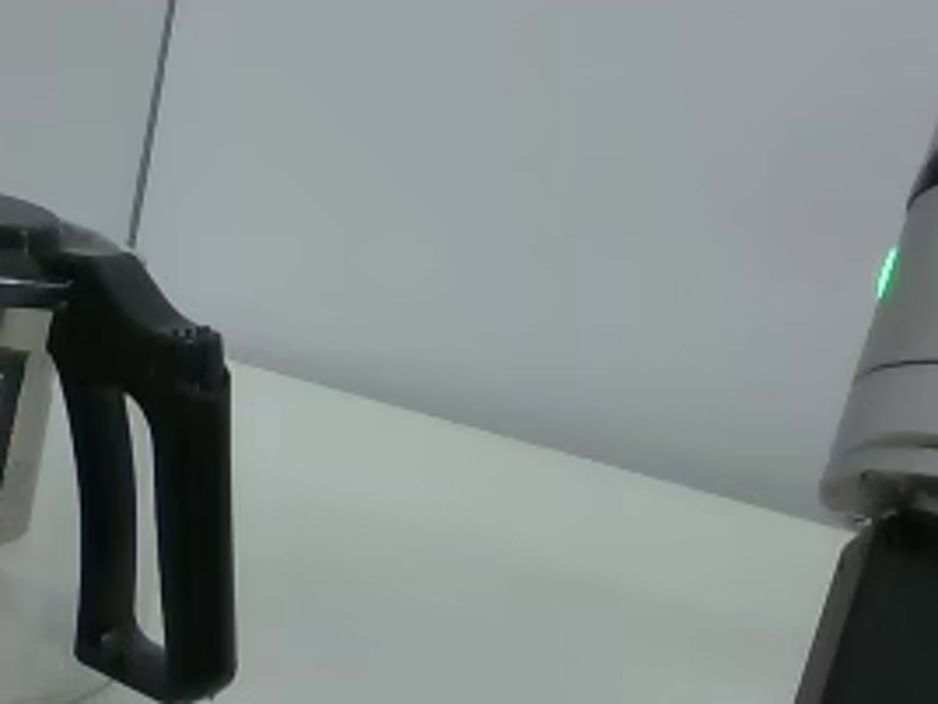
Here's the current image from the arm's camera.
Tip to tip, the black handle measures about 4.3in.
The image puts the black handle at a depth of 20.0in.
